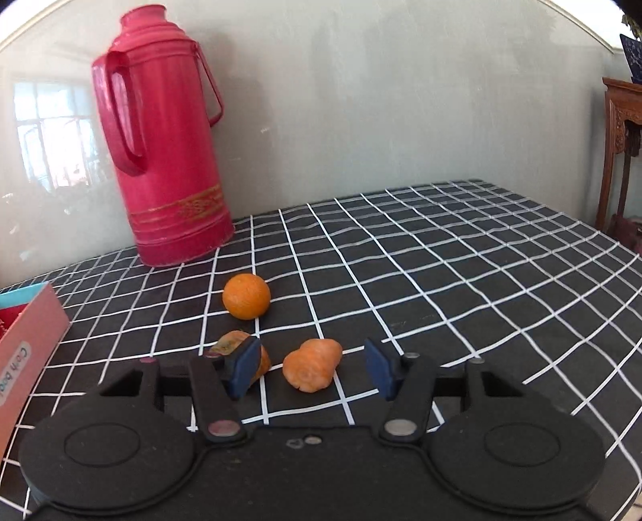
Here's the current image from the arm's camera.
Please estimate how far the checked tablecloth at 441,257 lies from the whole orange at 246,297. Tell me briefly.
Between the checked tablecloth at 441,257 and the whole orange at 246,297, the distance is 7.7 in.

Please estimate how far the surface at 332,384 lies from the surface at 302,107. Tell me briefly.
Between the surface at 332,384 and the surface at 302,107, the distance is 16.8 in.

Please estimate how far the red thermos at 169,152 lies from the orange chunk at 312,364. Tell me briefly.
Between the red thermos at 169,152 and the orange chunk at 312,364, the distance is 11.4 in.

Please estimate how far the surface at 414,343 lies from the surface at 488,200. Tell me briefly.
Between the surface at 414,343 and the surface at 488,200, the distance is 14.1 in.

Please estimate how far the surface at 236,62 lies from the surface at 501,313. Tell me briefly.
Between the surface at 236,62 and the surface at 501,313, the distance is 19.2 in.

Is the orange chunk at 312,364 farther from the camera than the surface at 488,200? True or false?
false

